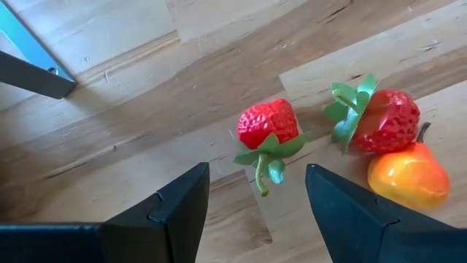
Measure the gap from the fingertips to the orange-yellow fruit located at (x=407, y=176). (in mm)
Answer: 66 mm
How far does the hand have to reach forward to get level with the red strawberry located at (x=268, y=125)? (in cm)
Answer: 0.9 cm
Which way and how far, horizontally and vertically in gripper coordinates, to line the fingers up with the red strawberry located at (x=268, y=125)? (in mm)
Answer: 5 mm right, 21 mm up
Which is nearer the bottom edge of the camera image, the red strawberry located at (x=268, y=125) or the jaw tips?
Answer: the jaw tips
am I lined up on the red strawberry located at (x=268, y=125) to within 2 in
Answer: yes
